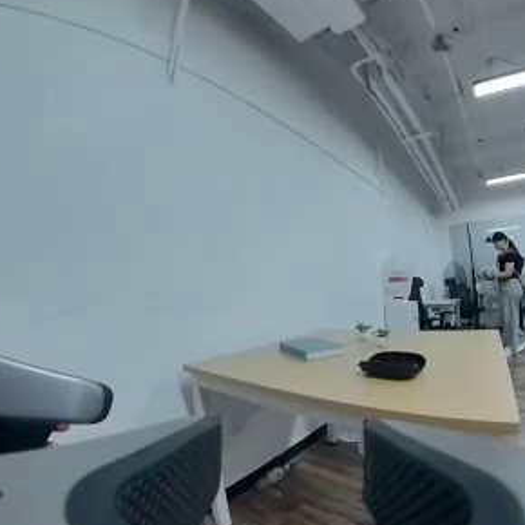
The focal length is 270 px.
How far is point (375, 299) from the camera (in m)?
2.652
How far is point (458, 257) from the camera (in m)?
5.402
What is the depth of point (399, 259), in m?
2.821
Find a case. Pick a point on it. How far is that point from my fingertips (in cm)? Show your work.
Where the fingertips would meet: at (273, 411), depth: about 10.7 cm
Case: at (393, 364), depth: about 65.5 cm
Forward = object depth - fingertip depth = 65.5 - 10.7 = 54.8 cm
Right of the fingertips: about 27.1 cm
Down from the fingertips: about 15.5 cm
Straight-line distance = sqrt(forward^2 + right^2 + down^2) = sqrt(54.8^2 + 27.1^2 + 15.5^2) = 63.1 cm
